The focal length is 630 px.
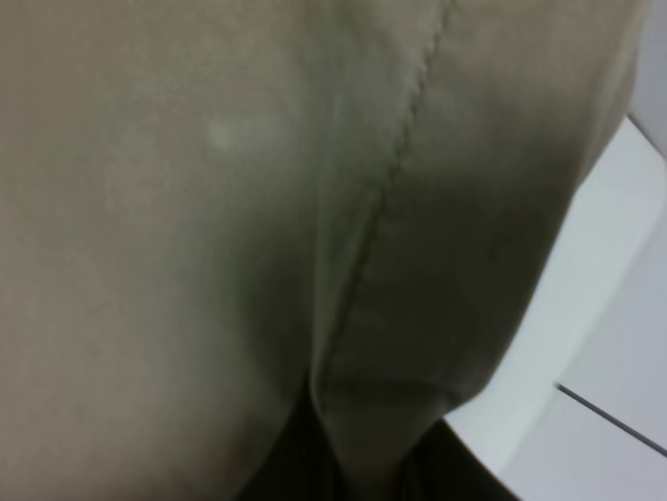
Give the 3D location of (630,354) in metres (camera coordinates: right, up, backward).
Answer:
(0.211, -0.074, -0.460)

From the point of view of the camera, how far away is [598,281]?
1.350 feet

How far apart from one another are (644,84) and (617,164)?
5.1 cm

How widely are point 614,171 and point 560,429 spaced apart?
18.4 cm

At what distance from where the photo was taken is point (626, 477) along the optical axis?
1.720ft

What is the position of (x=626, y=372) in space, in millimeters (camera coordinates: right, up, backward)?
(212, -88, -467)

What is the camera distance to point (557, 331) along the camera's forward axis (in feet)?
1.335

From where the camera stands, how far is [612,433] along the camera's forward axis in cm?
48.5

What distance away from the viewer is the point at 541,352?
40.6 centimetres

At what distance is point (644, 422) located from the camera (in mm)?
507

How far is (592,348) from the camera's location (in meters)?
0.432

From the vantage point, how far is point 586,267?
399 mm

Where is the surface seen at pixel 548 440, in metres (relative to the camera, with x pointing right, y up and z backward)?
(0.147, -0.131, -0.443)

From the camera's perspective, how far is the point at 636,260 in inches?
16.65

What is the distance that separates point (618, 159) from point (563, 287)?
8.3 centimetres
